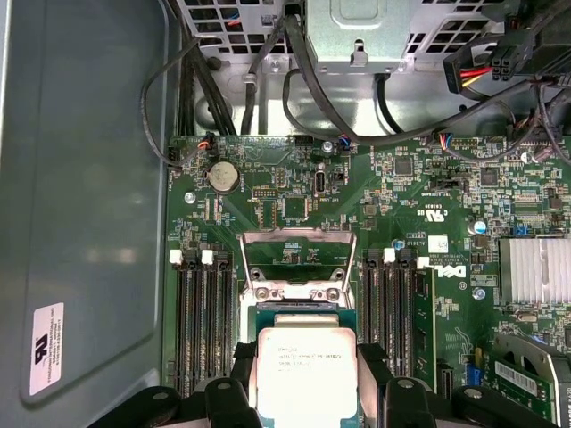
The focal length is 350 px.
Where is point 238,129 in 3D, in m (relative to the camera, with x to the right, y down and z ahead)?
(-0.035, -0.066, 0.262)

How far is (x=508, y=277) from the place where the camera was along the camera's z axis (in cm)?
22.6

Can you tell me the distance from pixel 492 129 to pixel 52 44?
0.265 m

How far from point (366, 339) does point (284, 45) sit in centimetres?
20.7

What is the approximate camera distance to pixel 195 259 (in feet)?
0.740

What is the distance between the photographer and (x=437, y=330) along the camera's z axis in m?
0.233

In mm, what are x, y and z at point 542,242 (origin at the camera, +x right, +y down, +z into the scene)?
(167, 16, 227)

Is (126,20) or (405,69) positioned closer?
(126,20)

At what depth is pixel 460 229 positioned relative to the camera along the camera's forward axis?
23.7cm

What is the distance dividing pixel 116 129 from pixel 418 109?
0.203 m

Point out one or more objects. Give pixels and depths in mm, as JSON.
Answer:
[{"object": "motherboard", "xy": [294, 193], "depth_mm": 242}, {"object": "case wall", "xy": [89, 177], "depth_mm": 155}, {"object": "sticker", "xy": [46, 348], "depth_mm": 129}, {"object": "cpu", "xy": [305, 366], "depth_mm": 147}]

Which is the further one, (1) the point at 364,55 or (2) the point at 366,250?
(2) the point at 366,250

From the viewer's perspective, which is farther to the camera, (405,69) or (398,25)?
(405,69)

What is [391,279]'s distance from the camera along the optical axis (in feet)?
0.765

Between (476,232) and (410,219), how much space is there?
0.042m

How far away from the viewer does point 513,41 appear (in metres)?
0.156

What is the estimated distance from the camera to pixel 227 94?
0.876 ft

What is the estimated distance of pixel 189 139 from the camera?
0.247m
